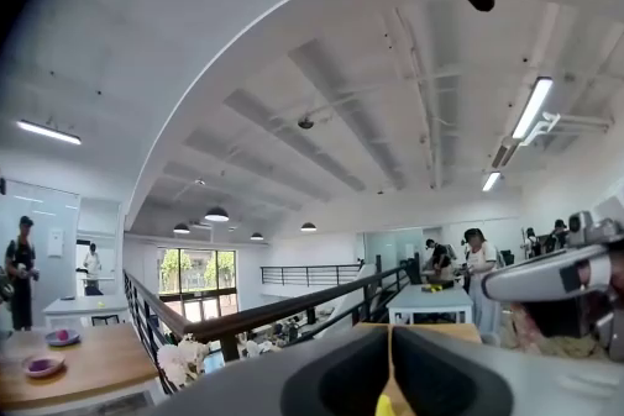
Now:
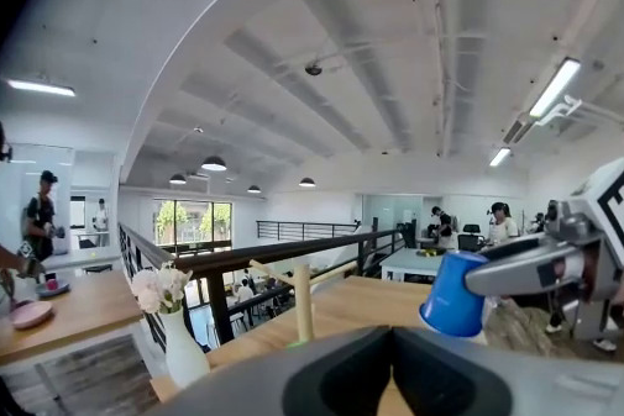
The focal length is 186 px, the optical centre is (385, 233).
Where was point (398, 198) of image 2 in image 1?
[398, 233]
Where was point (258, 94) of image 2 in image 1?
[256, 146]
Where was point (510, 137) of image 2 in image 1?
[498, 161]
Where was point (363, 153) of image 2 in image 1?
[360, 194]
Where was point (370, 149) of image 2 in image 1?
[365, 191]
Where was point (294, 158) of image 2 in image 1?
[294, 204]
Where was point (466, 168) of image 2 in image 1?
[460, 196]
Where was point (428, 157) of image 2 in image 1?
[422, 191]
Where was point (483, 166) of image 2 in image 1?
[476, 191]
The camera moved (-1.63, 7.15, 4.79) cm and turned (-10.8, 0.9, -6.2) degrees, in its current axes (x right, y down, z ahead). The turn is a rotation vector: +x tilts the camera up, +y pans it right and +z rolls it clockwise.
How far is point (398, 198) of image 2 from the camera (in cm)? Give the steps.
Same point in image 1: (398, 233)
Lens distortion: small
Corrected for the turn = (398, 233) rotated by (10.8, -0.9, 6.2) degrees = (397, 199)
Disparity in x = 397 − 398 = -1 px, too small to triangulate
Depth ≈ 631.4 cm
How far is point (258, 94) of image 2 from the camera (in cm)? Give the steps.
Same point in image 1: (256, 146)
Lens distortion: too large to triangulate
Depth ≈ 294.2 cm
